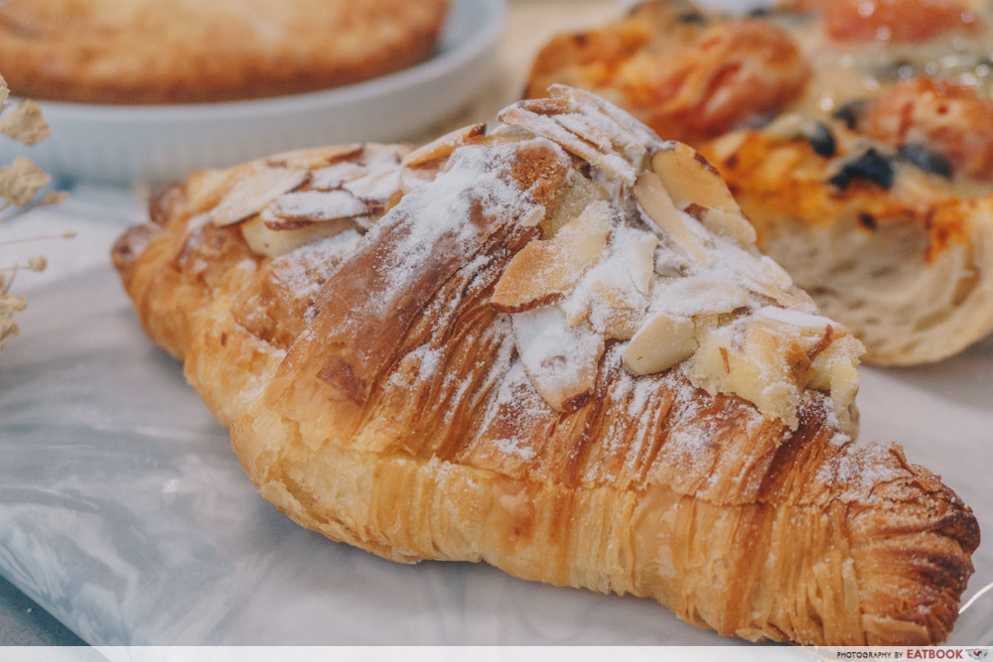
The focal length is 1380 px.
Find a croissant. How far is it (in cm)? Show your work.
Position in the image: (548, 378)
Endpoints: (155, 211), (971, 551)
Span in the image = sqrt((971 - 155)**2 + (551 - 211)**2) = 884 px
True span ~ 15.5 cm
Depth = focal length * true span / span in the image = 1380 * 15.5 / 884 = 24.2 cm
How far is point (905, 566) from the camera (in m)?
0.222
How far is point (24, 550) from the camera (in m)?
0.253
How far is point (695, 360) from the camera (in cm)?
24.0
